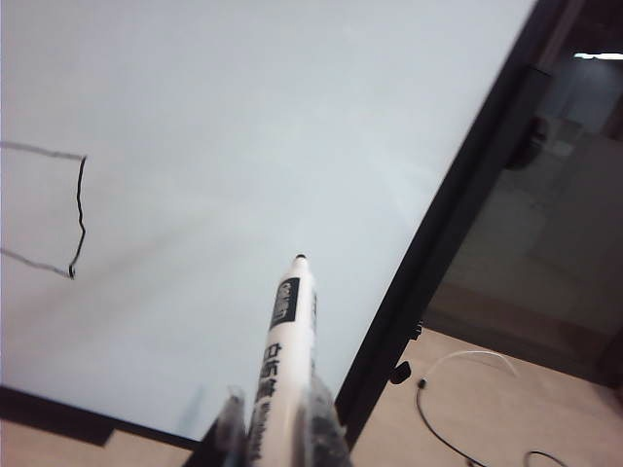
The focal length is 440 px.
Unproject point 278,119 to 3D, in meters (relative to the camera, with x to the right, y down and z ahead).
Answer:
(-0.031, -0.092, 0.360)

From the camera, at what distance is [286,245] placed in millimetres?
410

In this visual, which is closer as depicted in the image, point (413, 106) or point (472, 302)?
point (413, 106)

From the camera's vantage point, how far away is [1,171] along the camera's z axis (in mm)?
392

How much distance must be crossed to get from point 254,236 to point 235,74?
14.1cm

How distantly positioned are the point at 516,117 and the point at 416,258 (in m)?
0.143

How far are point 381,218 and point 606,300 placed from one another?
2.273 meters

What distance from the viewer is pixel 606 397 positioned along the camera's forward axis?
2182 mm

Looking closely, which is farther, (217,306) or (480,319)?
(480,319)

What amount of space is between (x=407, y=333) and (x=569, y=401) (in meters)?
2.059

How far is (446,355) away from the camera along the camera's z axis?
6.646 ft

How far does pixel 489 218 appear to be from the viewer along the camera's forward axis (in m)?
2.066

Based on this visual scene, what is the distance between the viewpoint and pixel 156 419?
504 mm

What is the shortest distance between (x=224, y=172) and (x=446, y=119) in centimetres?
18.9

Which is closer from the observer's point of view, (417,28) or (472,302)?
(417,28)

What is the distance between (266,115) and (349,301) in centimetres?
19.2

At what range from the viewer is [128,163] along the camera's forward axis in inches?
15.00

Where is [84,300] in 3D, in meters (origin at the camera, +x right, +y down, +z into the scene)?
(-0.231, 0.067, 0.441)

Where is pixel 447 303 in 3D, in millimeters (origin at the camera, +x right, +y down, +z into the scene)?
(657, 358, 2237)

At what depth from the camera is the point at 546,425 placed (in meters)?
1.798

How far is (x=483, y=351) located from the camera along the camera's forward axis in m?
2.188
